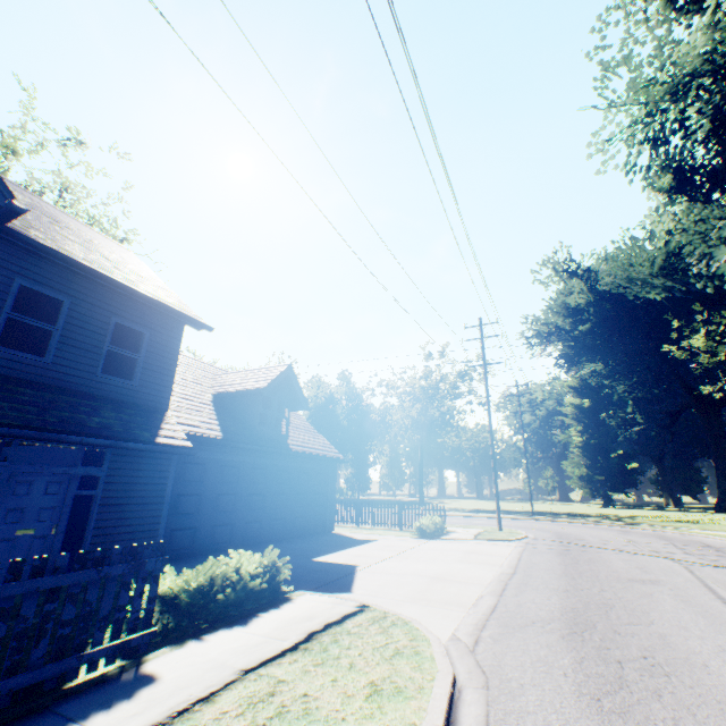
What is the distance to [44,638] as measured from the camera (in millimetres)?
3609

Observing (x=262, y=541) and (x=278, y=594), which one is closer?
(x=278, y=594)

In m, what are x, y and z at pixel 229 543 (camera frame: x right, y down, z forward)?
(-4.39, 5.95, 11.95)

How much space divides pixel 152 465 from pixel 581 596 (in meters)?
10.6

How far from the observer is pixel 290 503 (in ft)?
49.4

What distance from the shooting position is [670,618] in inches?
241

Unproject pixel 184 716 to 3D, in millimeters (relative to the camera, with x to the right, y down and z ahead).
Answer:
(-1554, 3074, 3158)

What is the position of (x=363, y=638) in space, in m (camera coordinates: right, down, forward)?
(0.01, 3.70, 4.88)

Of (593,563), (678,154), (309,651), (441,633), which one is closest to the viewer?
(309,651)

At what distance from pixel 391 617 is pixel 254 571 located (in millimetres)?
2508

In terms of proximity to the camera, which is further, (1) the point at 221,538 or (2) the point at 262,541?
(2) the point at 262,541

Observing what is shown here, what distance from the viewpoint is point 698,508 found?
181ft

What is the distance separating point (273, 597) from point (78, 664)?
12.1 ft

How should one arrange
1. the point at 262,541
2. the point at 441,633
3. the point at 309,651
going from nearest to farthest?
the point at 309,651, the point at 441,633, the point at 262,541

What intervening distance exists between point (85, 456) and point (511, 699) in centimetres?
963

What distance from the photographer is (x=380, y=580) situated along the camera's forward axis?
820 cm

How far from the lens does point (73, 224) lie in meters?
12.4

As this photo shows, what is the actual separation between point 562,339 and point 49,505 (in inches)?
1962

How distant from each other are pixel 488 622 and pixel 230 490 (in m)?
9.15

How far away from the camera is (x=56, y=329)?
823cm

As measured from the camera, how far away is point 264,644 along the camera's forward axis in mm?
4617

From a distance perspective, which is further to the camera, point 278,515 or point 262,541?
point 278,515

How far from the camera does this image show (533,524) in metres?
23.1
